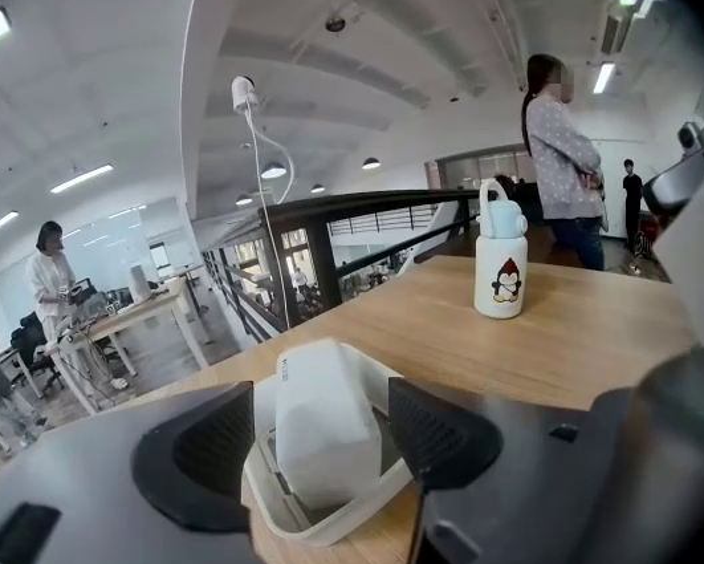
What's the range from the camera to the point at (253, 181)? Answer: The camera is 5683 mm from the point at (253, 181).
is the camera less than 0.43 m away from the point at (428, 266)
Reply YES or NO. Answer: NO
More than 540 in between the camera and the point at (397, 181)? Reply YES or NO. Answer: NO
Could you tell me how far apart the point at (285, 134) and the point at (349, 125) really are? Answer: Around 1750 mm, point to point.
